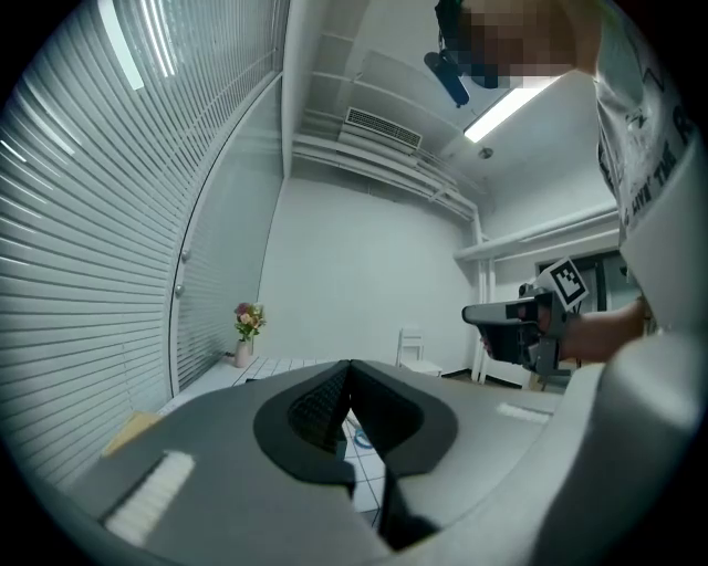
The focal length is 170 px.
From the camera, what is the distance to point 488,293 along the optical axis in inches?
88.34

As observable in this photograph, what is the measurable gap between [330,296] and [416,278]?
4.123 feet

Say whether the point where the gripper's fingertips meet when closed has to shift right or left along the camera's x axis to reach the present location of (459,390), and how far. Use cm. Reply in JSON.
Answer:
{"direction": "right", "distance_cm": 3.7}

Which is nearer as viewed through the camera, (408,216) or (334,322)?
(334,322)

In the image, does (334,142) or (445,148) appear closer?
(334,142)

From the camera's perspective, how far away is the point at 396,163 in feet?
5.823

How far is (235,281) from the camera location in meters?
0.885

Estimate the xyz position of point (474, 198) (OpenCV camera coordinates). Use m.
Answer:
(2.233, -1.488, 2.470)

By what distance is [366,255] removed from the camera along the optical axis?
6.803ft

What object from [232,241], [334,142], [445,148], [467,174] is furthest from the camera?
[467,174]

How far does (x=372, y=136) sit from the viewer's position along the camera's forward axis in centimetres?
154.9

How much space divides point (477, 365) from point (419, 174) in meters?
2.985

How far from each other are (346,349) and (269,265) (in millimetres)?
1257

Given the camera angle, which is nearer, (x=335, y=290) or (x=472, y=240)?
(x=335, y=290)

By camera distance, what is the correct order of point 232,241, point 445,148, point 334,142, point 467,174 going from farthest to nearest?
point 467,174
point 445,148
point 334,142
point 232,241

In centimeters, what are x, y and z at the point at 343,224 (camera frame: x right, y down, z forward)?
(-9.9, -68.8, 203.0)

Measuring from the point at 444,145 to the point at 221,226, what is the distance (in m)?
2.817

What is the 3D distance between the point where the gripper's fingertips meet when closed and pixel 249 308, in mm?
660

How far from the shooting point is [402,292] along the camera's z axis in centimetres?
217.5

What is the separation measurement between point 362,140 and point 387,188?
904 millimetres

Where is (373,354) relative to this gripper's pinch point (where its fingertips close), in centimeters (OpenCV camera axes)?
(26.2, 86.6, 183.7)

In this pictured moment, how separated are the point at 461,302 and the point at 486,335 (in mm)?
2915

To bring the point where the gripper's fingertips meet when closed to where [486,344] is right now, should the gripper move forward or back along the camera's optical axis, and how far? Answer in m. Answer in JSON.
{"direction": "forward", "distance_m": 0.099}

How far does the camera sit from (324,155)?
1.677m

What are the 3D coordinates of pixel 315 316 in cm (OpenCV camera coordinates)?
(-38.8, 40.4, 177.8)

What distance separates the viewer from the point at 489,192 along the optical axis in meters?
2.277

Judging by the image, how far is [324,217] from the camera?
1.964 m
